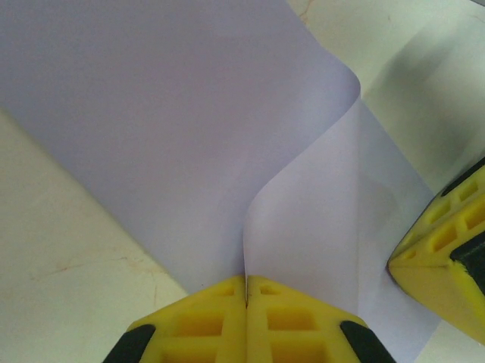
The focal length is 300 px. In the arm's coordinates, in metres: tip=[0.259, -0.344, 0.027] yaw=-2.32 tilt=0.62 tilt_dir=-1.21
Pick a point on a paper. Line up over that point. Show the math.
Paper: pixel (184, 109)
Spot straight below the gripper: (239, 284)
Error right in the image ≈ -0.020 m
Error up in the image ≈ 0.059 m
Image right, in the arm's axes = (cos(yaw), sin(yaw)) = (cos(-2.32), sin(-2.32)) = (-0.681, -0.732)
Image up, in the arm's axes = (-sin(yaw), cos(yaw)) = (0.732, -0.681)
Move = error right × image right + error up × image up = -0.020 × (-0.681, -0.732) + 0.059 × (0.732, -0.681) = (0.057, -0.026) m
Goal = tip + move = (0.259, -0.344) + (0.057, -0.026) = (0.316, -0.370) m
Distance to move = √(0.057² + (-0.026)²) = 0.063 m
Lined up before moving (within 0.02 m)? 0.063 ≥ 0.02, so no
